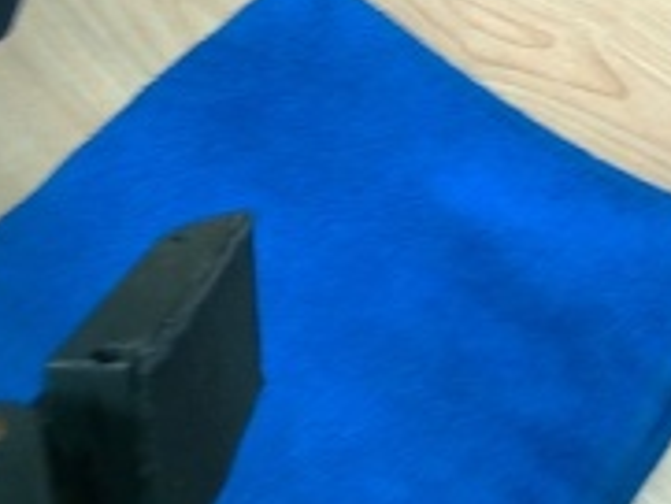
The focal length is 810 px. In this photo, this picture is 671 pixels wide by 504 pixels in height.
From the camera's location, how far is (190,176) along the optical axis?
0.651ft

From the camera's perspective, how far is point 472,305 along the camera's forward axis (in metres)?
0.178

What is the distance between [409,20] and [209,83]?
2.35 inches

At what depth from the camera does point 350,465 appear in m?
0.167

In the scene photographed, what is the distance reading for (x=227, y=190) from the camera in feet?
0.649

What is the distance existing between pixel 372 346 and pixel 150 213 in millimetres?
61

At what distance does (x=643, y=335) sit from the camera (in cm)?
15.9

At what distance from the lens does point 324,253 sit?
190 millimetres

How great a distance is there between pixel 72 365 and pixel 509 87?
6.47 inches

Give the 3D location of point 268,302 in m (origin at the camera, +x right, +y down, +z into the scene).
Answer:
(-0.014, 0.011, 0.186)

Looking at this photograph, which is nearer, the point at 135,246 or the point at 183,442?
the point at 183,442

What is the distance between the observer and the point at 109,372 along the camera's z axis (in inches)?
2.72

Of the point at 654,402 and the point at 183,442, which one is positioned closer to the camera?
the point at 183,442

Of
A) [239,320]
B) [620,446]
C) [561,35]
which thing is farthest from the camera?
[561,35]

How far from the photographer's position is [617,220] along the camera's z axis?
17.0cm

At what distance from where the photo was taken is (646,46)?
21.0 centimetres

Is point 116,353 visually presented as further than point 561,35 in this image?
No

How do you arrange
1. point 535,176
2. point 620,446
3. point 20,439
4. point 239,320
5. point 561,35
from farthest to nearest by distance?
point 561,35
point 535,176
point 620,446
point 239,320
point 20,439

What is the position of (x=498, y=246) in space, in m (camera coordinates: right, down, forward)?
(0.037, -0.001, 0.179)

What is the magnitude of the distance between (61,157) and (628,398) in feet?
0.499

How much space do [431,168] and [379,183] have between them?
0.043ft

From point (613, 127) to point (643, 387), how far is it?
7.4 cm

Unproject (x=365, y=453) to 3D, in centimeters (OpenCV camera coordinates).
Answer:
(0.7, 4.1, 16.8)
